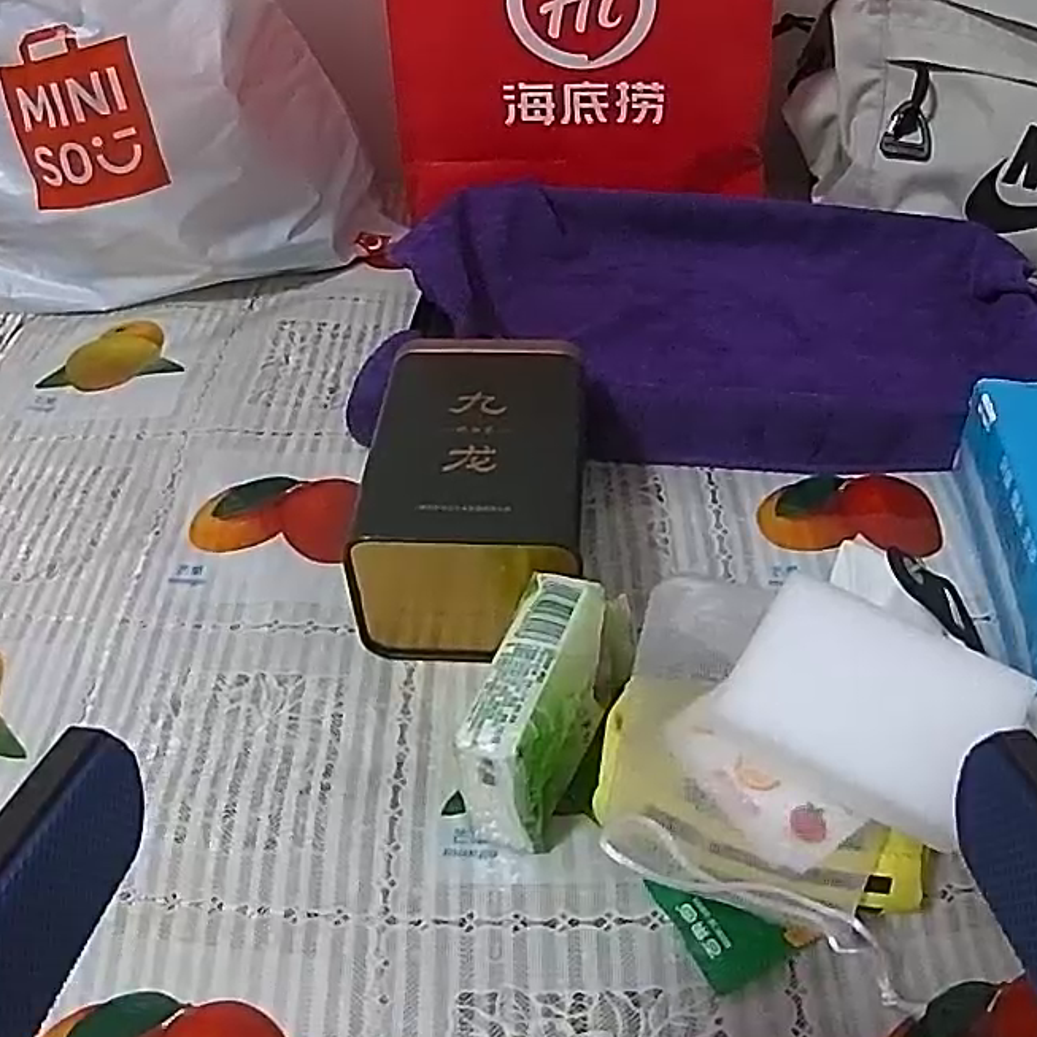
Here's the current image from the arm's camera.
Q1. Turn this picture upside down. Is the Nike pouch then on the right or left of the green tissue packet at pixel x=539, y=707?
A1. left

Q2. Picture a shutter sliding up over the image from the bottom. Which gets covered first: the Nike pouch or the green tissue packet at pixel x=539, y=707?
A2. the green tissue packet

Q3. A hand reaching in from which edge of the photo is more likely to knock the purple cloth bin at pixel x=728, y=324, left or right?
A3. right

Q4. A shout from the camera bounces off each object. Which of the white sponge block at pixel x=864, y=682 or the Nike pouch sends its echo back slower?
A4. the Nike pouch

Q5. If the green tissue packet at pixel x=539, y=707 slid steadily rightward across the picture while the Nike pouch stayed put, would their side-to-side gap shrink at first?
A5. yes

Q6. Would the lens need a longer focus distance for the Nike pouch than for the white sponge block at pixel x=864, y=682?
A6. yes

